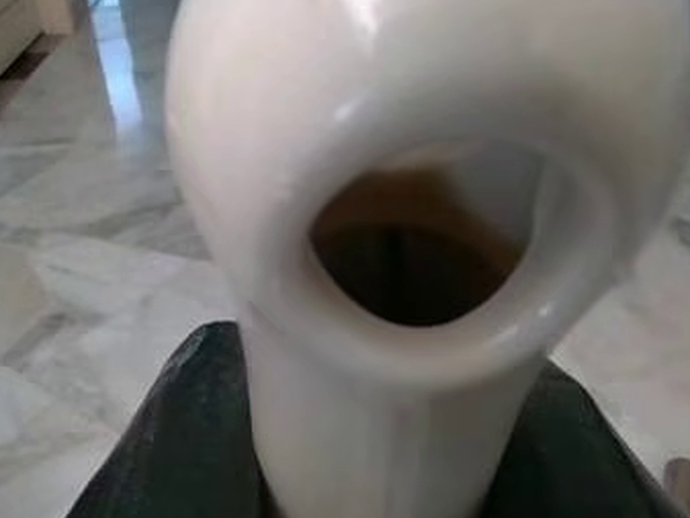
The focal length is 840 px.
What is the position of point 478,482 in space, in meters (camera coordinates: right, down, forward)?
(0.011, 0.018, 0.066)

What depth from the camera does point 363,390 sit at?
0.057 meters

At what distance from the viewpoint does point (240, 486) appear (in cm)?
6.4

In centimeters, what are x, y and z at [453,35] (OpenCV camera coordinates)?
(0.7, -1.5, 5.7)

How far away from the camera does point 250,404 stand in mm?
68

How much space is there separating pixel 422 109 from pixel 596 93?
0.041 ft

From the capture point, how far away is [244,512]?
6.2 centimetres

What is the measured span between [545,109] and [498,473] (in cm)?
3.0

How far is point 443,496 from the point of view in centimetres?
6.5

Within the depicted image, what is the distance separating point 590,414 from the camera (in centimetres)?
7.4

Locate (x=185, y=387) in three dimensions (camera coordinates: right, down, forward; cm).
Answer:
(-1.4, 1.1, 7.2)

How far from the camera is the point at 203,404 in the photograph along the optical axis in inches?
2.74

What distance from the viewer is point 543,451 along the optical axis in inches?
2.69

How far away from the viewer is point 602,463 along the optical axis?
0.067 metres
